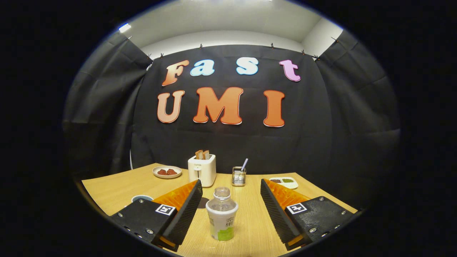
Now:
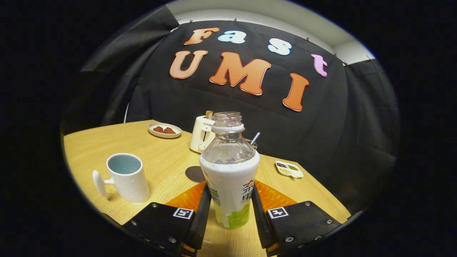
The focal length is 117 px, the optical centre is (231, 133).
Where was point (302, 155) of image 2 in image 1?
[297, 166]
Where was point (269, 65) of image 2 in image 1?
[241, 90]
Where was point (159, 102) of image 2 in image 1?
[156, 145]
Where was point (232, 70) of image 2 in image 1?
[210, 106]
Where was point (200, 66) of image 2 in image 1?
[182, 108]
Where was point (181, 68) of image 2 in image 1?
[166, 112]
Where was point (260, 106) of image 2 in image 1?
[243, 134]
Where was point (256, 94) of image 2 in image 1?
[237, 123]
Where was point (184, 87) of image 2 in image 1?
[174, 131]
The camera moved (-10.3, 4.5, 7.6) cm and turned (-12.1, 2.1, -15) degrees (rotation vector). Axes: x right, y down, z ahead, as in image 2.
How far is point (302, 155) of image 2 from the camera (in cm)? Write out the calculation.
Match in image 1: (297, 166)
Lens distortion: too large to triangulate
Depth by eye ≈ 69.9 cm
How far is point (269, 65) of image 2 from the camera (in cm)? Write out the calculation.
Match in image 1: (241, 90)
Lens distortion: too large to triangulate
Depth by eye ≈ 60.8 cm
